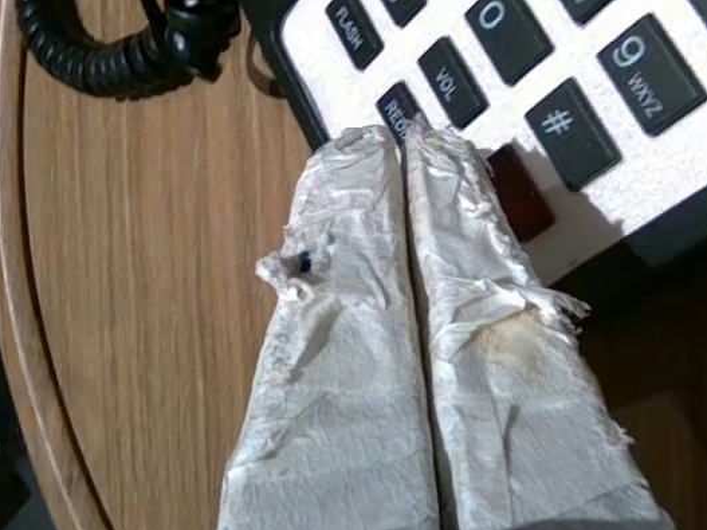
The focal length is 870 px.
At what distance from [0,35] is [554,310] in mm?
262

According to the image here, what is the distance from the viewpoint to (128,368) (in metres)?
0.263

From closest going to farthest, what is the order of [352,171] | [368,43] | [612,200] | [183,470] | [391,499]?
[391,499]
[352,171]
[612,200]
[368,43]
[183,470]

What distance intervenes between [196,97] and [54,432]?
0.121 metres

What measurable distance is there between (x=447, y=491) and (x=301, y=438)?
0.54 inches

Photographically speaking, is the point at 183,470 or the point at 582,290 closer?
the point at 582,290

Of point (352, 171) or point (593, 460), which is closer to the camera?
point (593, 460)

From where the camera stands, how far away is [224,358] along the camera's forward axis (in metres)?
0.239

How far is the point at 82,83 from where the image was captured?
0.813 ft

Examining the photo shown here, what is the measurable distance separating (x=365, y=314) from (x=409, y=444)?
16 millimetres

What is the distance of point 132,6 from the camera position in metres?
0.258

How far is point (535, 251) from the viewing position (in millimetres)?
144

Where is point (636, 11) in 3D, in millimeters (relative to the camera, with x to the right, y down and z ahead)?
(42, -37, 127)

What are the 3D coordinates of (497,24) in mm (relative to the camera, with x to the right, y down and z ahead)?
(23, -40, 142)

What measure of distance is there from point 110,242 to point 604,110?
0.576 feet

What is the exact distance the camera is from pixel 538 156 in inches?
5.57

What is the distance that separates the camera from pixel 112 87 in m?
0.242

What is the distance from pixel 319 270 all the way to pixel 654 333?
10.1cm

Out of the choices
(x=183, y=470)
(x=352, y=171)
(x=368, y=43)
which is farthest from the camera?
(x=183, y=470)

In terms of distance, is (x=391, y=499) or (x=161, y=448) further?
(x=161, y=448)

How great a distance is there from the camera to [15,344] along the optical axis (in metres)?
0.287

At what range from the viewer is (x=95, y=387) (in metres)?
0.271

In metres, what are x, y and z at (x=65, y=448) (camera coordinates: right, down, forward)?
(-0.093, 0.059, 0.277)
